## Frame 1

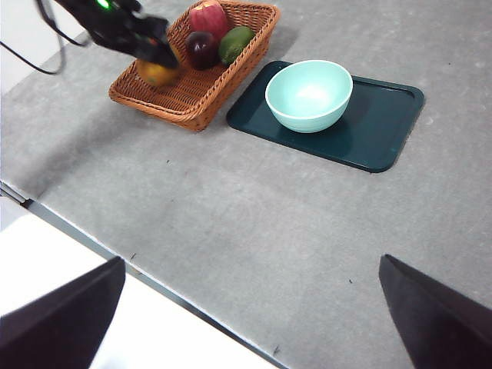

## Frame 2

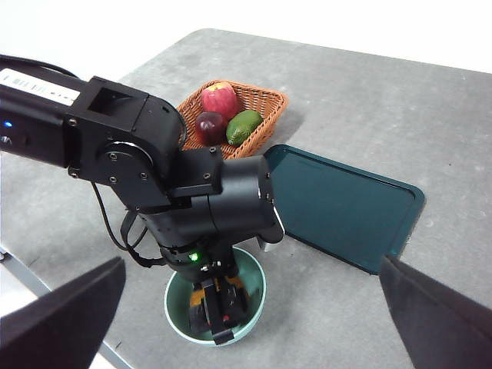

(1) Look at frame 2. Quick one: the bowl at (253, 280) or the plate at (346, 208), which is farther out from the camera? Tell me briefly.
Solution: The plate is further away.
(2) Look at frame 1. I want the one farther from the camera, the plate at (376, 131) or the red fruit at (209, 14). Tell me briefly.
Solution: Farther: the red fruit
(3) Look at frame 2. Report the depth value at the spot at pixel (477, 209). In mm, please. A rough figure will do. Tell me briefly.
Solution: 487 millimetres, roughly.
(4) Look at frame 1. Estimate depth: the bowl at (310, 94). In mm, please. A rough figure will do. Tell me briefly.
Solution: About 528 millimetres.
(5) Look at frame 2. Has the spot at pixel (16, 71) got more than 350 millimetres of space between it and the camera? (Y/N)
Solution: N
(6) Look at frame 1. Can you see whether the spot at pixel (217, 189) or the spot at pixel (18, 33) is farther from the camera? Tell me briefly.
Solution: Farther: the spot at pixel (18, 33)
